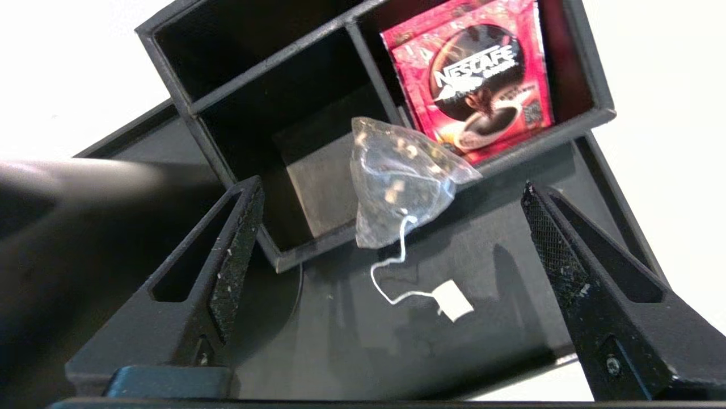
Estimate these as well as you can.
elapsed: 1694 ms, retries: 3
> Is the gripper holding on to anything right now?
No, its fingers are open and don't appear to be gripping anything.
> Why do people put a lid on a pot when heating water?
A lid traps heat and steam, so the water boils sooner.
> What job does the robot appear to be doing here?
It seems to be picking up or placing a tea bag at a black compartment organizer.
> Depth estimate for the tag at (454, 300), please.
22.6 cm.
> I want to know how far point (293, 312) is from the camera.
24.5 cm.
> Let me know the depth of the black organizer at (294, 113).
21.2 cm.
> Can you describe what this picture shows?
Two open black gripper fingers reach over a black tray and a divided box, with a tea bag on the box's edge and a red Nescafe packet in one compartment.
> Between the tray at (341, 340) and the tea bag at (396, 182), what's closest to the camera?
The tea bag.
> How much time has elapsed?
1694 ms
